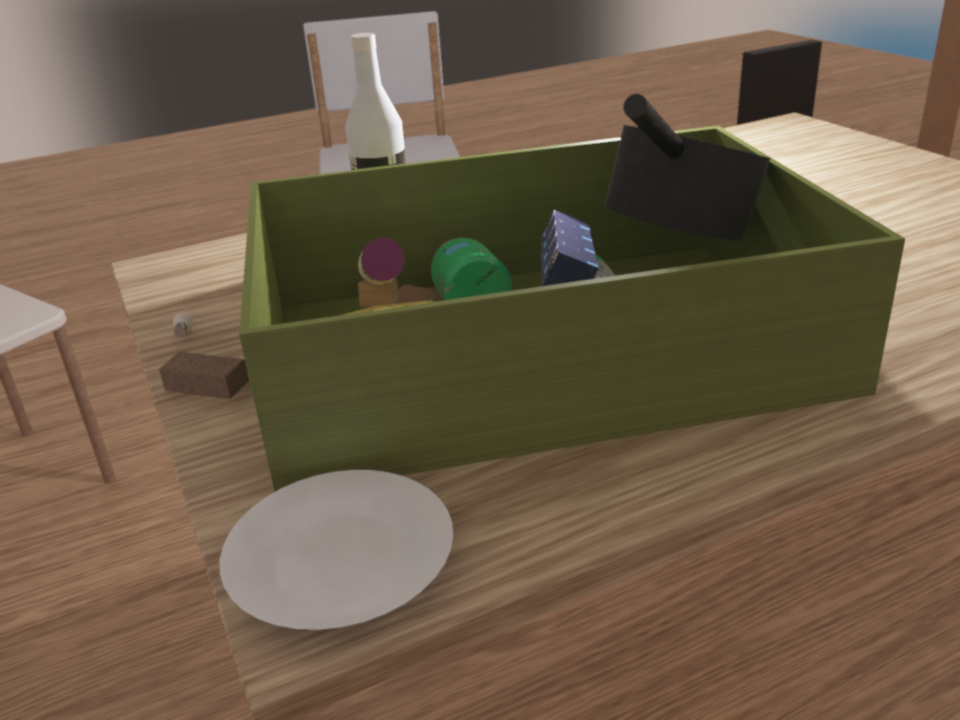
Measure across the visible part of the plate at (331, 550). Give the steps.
True span ≈ 18.6 cm
Edge pixels: (221, 578), (450, 521)
Span in pixels = √((450 − 221)² + (578 − 521)²) = 236 px
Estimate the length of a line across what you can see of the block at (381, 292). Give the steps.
True span ≈ 4.6 cm
Edge pixels: (359, 294), (397, 291)
Span in pixels = √((397 − 359)² + (294 − 291)²) = 38 px
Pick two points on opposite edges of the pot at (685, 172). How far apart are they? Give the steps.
True span ≈ 16.0 cm
Edge pixels: (618, 150), (756, 196)
Span in pixels = √((756 − 618)² + (196 − 150)²) = 145 px
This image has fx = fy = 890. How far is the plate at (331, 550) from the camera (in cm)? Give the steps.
Distance = focal length × true span / span in pixels = 890 × 18.6 / 236 = 70.1 cm
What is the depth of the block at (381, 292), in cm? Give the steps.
Distance = focal length × true span / span in pixels = 890 × 4.6 / 38 = 107.7 cm
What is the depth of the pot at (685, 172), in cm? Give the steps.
Distance = focal length × true span / span in pixels = 890 × 16.0 / 145 = 98.2 cm
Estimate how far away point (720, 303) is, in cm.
80.5
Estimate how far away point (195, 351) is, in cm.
106.4
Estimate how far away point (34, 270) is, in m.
3.38
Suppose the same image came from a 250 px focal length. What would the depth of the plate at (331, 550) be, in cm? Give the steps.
Distance = focal length × true span / span in pixels = 250 × 18.6 / 236 = 19.7 cm
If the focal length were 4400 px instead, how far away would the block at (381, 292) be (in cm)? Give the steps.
Distance = focal length × true span / span in pixels = 4400 × 4.6 / 38 = 532.6 cm
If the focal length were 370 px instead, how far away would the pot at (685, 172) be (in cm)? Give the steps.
Distance = focal length × true span / span in pixels = 370 × 16.0 / 145 = 40.8 cm
